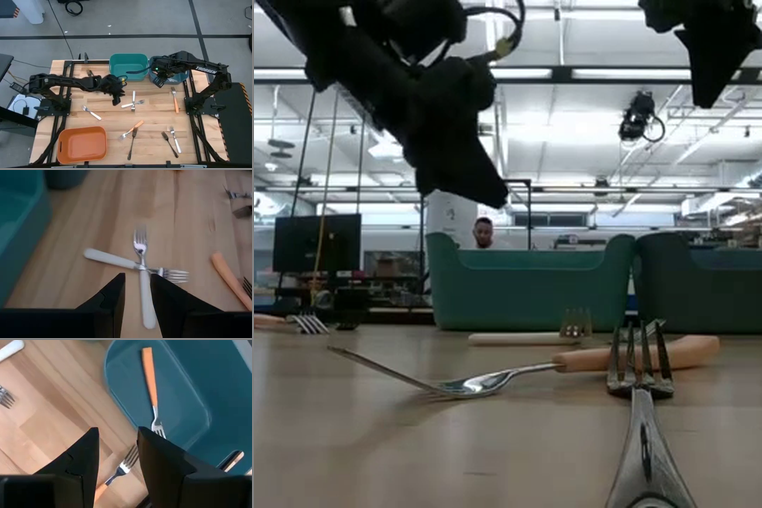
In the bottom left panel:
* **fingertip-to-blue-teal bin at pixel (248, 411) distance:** 32 centimetres
